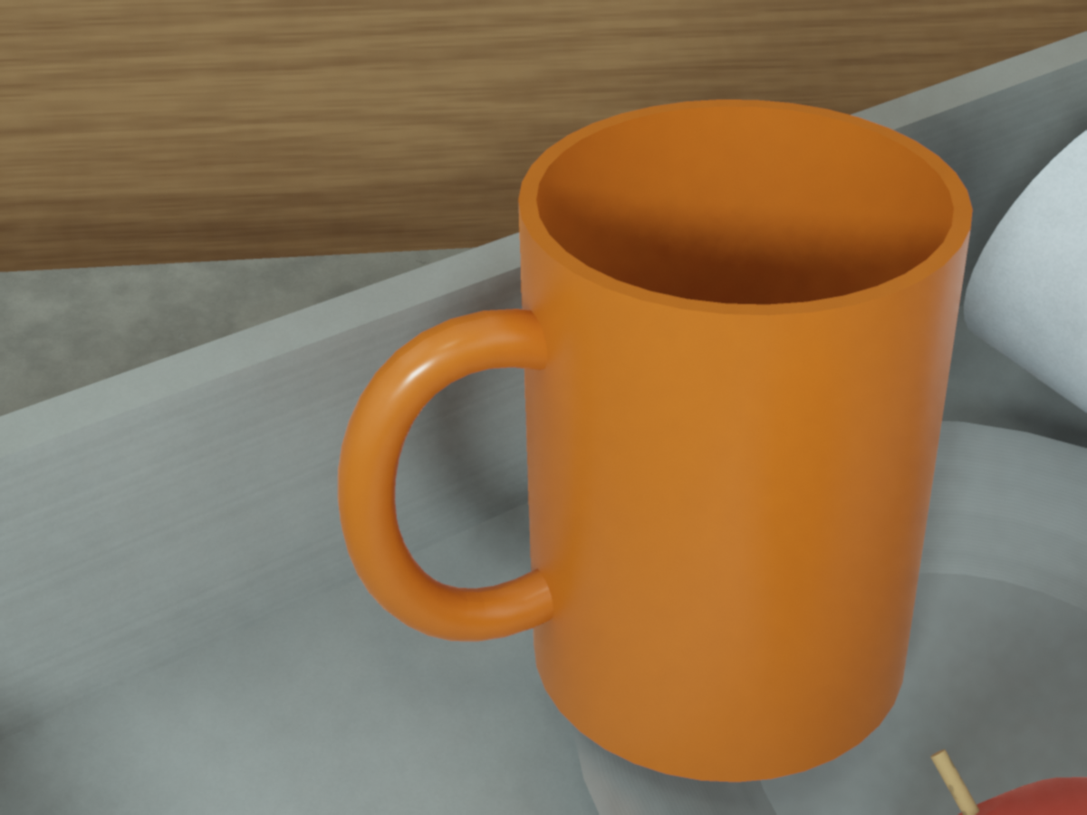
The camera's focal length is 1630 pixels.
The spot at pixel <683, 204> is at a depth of 31.4 cm.
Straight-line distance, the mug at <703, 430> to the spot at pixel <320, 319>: 10.1 cm.
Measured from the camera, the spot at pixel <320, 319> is 32.7 cm away.
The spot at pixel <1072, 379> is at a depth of 38.2 cm.
